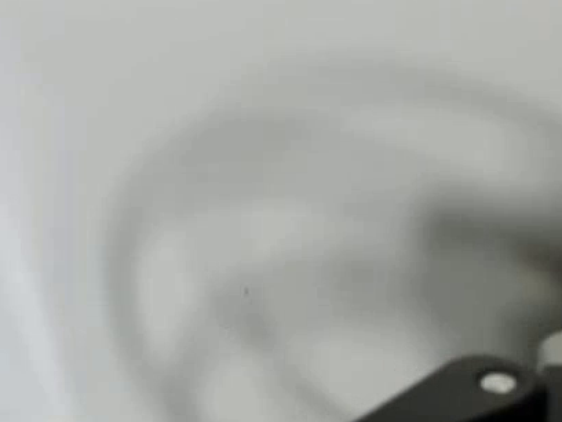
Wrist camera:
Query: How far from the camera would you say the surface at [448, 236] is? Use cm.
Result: 36.5 cm
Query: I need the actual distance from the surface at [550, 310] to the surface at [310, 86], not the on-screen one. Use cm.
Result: 12.3 cm
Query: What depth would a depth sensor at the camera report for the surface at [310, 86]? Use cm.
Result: 34.8 cm
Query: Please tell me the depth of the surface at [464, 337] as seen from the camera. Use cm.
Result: 38.6 cm
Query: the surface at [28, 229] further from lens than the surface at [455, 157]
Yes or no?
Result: yes
